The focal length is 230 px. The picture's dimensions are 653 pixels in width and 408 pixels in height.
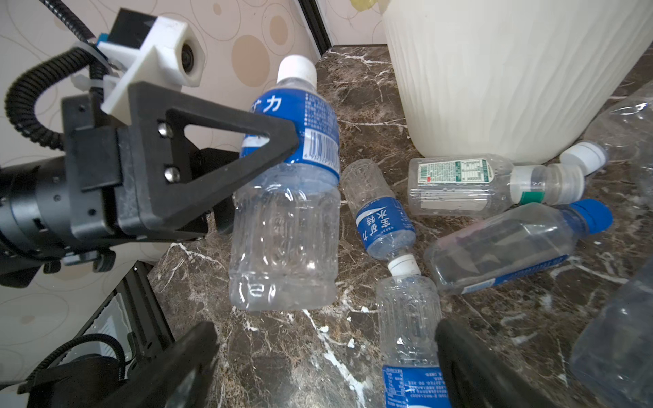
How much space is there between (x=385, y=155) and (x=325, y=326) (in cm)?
26.4

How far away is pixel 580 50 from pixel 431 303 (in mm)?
216

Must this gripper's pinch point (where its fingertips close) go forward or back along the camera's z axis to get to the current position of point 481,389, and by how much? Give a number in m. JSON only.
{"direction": "back", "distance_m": 0.026}

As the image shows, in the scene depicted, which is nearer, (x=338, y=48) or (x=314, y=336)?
(x=314, y=336)

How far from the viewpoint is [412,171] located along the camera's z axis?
28.3cm

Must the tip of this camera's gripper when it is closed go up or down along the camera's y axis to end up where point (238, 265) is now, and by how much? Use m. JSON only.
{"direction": "up", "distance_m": 0.018}

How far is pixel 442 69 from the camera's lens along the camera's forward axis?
207mm

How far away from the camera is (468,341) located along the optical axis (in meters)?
0.076

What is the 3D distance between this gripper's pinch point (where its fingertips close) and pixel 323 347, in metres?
0.226

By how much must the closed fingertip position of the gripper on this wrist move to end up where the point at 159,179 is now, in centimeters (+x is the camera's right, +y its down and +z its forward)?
(-7.3, -6.0, 0.7)

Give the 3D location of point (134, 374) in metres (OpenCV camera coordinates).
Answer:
(-0.307, 0.260, 0.365)

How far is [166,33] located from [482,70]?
23.7 centimetres

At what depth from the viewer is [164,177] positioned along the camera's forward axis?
4.04 inches

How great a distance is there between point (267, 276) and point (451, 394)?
3.54 inches

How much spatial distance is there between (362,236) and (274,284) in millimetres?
177

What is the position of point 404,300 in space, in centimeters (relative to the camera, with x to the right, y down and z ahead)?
(7.5, 8.9, 22.0)

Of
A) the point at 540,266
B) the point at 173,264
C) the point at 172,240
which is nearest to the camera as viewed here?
the point at 172,240

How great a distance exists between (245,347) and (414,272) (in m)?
0.259

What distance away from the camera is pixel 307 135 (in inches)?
5.32

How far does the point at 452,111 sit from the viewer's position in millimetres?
239

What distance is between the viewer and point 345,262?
32.6 centimetres

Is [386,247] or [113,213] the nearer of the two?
[113,213]

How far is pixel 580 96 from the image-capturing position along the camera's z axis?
19.8cm

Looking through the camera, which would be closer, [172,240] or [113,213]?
[113,213]

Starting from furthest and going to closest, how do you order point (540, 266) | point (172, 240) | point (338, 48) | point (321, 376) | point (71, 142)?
point (338, 48), point (321, 376), point (540, 266), point (172, 240), point (71, 142)

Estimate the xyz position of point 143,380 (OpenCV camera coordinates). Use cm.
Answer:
(-5.1, 4.7, 6.4)

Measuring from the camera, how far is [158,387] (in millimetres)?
65
